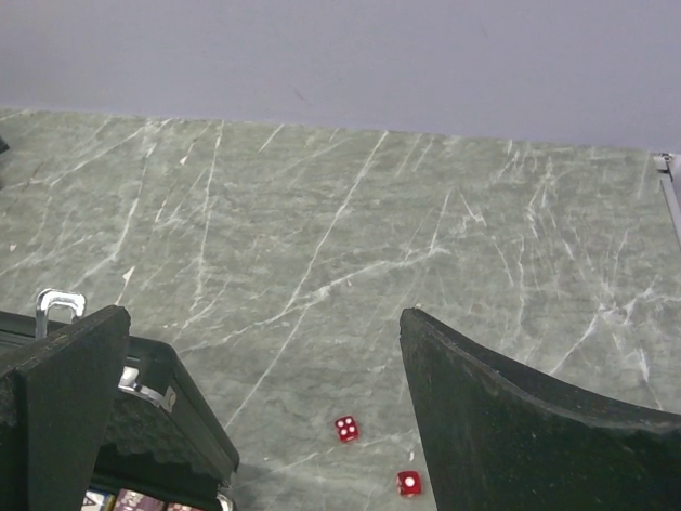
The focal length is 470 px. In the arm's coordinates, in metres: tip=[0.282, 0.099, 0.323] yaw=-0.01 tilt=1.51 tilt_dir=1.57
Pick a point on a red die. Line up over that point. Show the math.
Red die: at (345, 424)
Where the gripper would land: (321, 496)
Gap right in the picture ~ 0.025 m
Gap up in the picture ~ 0.057 m
Picture right, in the arm's axes = (cos(yaw), sin(yaw)) = (cos(-0.01), sin(-0.01)) = (1.000, -0.010)
Picture up, in the arm's axes = (-sin(yaw), cos(yaw)) = (0.010, 1.000)
Move = gap right * picture right + gap up * picture up = 0.025 * (1.000, -0.010) + 0.057 * (0.010, 1.000) = (0.026, 0.057) m
New position = tip + move = (0.282, 0.099) + (0.026, 0.057) = (0.308, 0.156) m
Distance to move = sqrt(0.026**2 + 0.057**2) = 0.063 m
Lined up before the move (within 0.02 m)? 0.063 >= 0.02, so no
